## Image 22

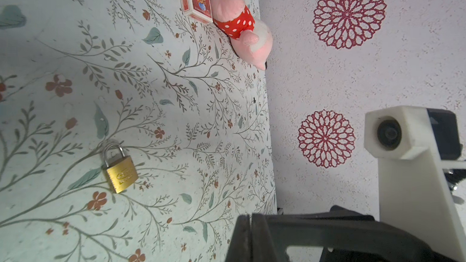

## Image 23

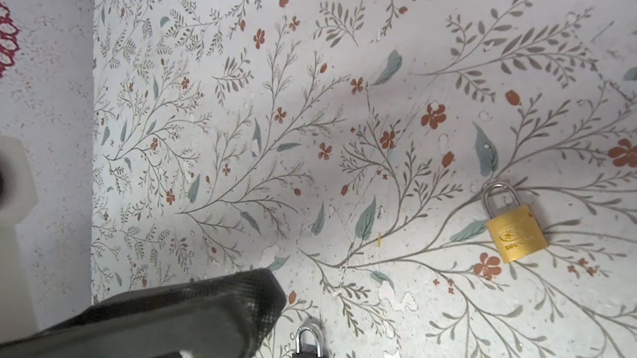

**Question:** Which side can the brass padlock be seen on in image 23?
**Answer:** right

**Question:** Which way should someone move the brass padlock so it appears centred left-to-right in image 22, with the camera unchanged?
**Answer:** right

